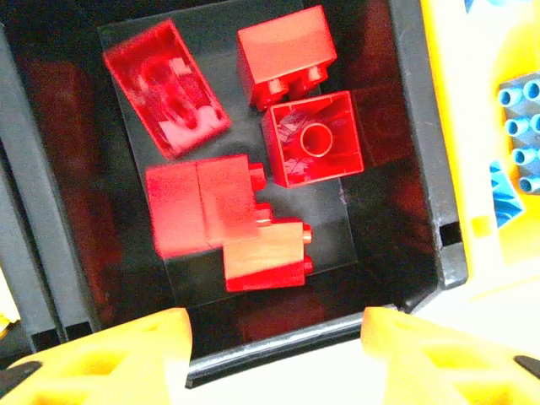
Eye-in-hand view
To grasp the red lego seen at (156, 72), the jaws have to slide left.
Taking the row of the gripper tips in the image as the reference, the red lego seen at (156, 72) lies above it.
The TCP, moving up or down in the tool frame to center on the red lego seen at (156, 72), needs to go 6.1cm up.
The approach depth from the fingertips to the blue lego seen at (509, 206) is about 7.8cm.
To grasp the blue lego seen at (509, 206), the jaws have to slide right.
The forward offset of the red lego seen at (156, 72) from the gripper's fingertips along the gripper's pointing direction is 8.0cm.
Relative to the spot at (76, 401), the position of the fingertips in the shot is higher.
